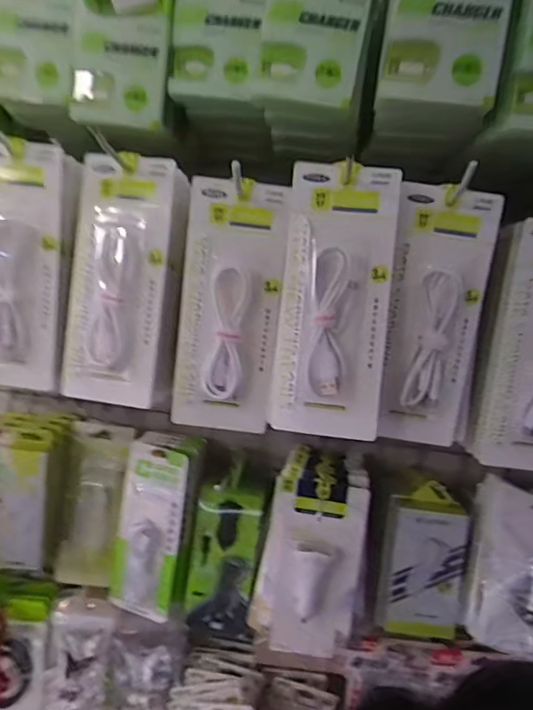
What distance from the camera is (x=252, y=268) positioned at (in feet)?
1.377

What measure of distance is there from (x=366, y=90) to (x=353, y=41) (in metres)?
0.038

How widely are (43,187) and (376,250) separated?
28.1 cm

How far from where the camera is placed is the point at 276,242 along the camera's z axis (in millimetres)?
417

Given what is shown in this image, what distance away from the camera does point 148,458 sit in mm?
592

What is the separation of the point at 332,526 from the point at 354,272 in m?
0.272

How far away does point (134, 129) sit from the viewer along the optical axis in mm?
465

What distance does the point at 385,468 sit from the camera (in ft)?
2.142

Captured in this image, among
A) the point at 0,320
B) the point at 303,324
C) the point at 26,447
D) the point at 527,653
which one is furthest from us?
the point at 26,447

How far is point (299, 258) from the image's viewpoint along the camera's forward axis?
0.390m

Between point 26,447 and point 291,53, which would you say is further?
point 26,447

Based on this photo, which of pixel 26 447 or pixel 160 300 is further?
pixel 26 447

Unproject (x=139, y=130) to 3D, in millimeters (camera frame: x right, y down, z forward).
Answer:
(-116, -206, 464)

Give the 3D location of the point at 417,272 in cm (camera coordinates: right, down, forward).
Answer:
(12.3, -6.7, 41.0)

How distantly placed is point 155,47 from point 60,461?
0.472 meters

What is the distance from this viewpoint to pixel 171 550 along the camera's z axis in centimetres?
58.0

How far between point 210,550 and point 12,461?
252mm

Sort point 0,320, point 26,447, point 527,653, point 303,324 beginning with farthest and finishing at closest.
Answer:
point 26,447 > point 527,653 > point 0,320 > point 303,324

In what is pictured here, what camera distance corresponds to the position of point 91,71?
453 millimetres

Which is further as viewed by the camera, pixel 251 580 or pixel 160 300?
pixel 251 580

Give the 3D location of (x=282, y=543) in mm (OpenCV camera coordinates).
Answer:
(16, 192, 513)

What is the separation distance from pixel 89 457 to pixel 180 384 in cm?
25.6

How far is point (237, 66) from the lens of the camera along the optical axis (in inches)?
17.48
